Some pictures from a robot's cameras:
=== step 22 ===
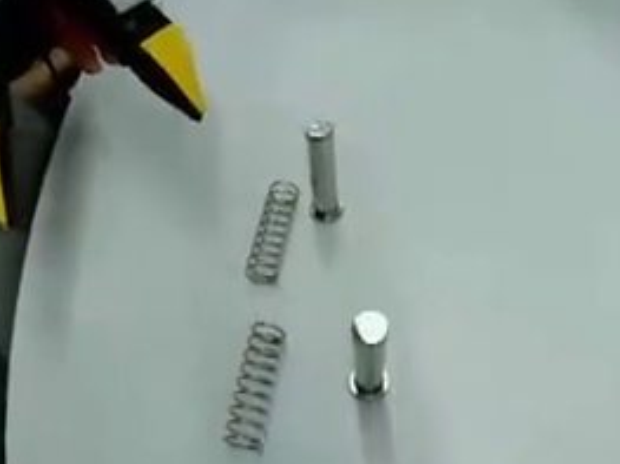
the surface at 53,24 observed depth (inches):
9.2
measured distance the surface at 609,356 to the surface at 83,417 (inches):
9.9
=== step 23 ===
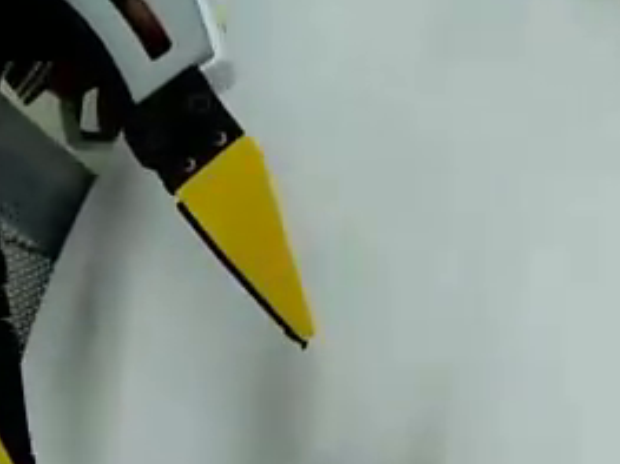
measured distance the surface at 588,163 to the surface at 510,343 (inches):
4.2
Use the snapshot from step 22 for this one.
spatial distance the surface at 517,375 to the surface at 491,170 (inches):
4.8
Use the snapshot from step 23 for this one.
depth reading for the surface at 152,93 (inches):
4.3
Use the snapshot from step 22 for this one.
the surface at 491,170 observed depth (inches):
10.5
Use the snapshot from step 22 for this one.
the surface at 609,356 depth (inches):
7.8
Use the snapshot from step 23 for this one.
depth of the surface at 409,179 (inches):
8.7
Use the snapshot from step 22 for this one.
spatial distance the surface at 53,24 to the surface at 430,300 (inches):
9.8
